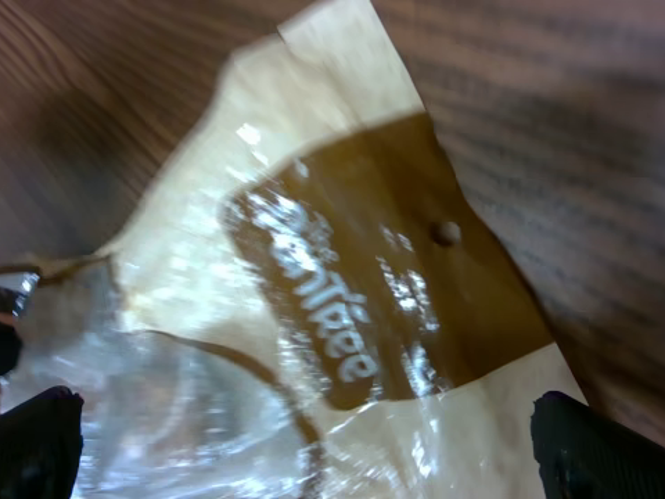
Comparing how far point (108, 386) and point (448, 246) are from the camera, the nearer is point (448, 246).
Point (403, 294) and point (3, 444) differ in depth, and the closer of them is point (3, 444).
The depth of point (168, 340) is 14 centimeters.
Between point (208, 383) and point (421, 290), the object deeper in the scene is point (208, 383).
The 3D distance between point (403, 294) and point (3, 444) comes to 9 centimeters.
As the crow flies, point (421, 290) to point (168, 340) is 8 centimeters.
